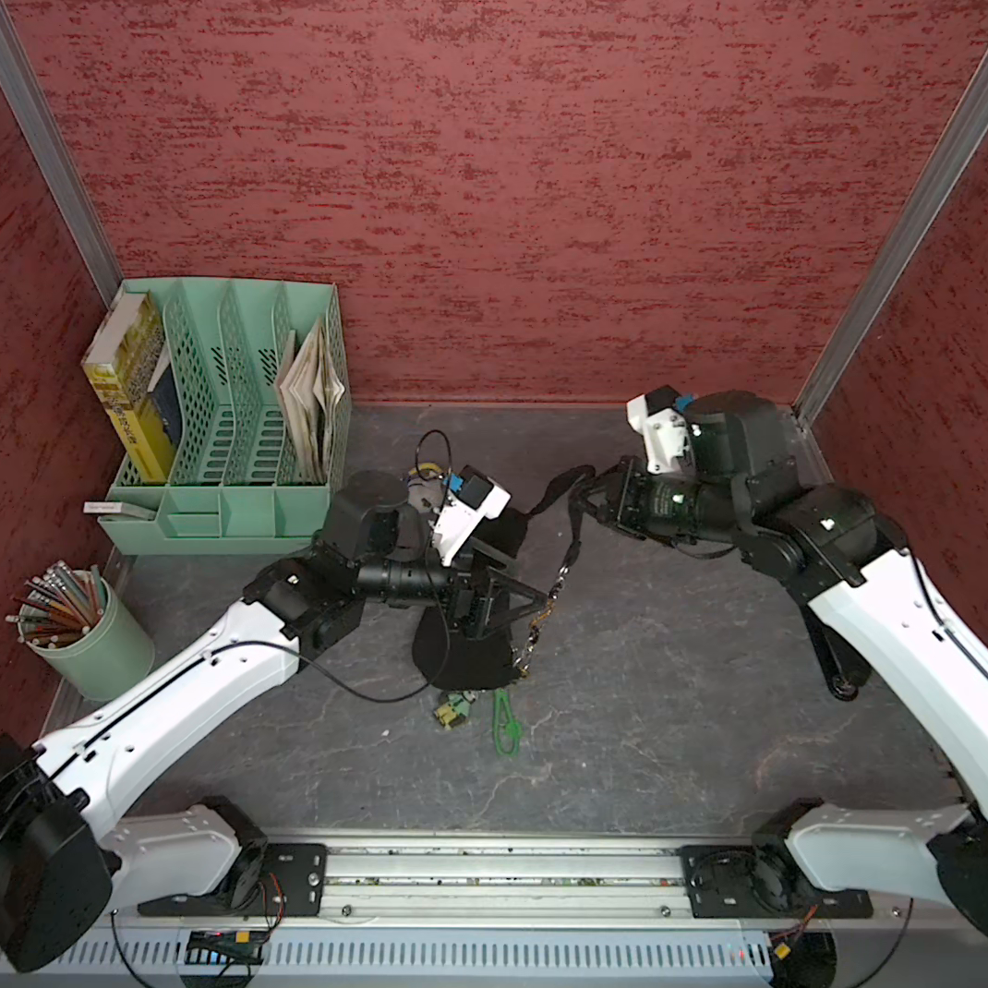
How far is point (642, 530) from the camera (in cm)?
61.3
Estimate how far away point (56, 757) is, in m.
0.424
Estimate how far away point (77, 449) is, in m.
0.978
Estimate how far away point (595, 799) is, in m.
0.816
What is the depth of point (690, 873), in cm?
75.7
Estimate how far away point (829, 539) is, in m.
0.465
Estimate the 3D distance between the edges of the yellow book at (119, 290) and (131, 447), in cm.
23.4
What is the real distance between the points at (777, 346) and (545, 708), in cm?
75.1
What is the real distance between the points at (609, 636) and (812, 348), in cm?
64.3
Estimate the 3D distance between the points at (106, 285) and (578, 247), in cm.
72.5
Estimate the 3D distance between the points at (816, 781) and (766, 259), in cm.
74.2
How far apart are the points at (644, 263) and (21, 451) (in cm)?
91.6
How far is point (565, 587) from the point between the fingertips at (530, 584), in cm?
5.9
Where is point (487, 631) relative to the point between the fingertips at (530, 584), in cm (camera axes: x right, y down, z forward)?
-4.8, 3.3, -6.5
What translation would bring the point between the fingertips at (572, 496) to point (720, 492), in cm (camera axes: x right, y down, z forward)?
9.7, -0.9, -14.6
